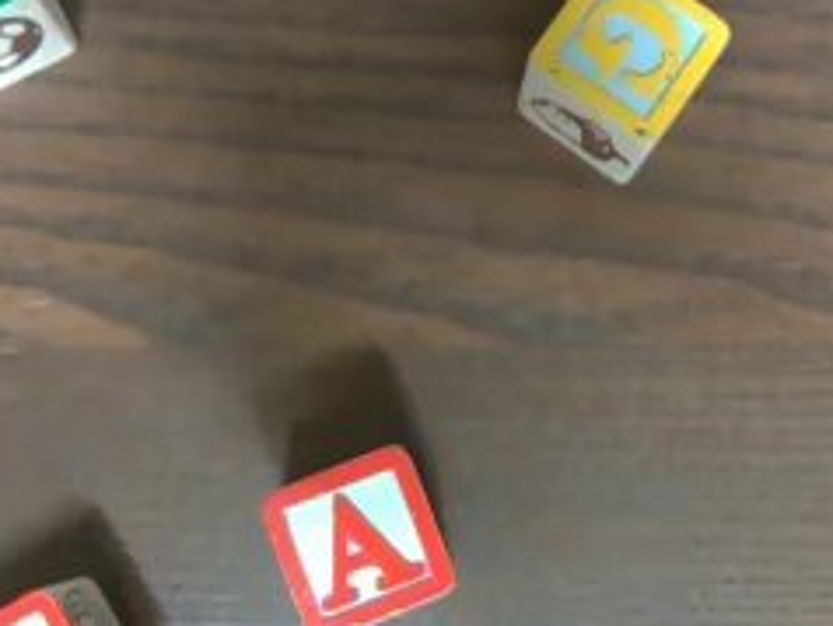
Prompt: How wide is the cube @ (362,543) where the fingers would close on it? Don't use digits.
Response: Three centimetres

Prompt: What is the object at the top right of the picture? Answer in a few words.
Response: a yellow and white toy block

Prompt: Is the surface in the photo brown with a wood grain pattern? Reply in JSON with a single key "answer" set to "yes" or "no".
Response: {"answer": "yes"}

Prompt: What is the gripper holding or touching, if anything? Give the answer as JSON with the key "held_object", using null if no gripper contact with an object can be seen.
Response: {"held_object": null}

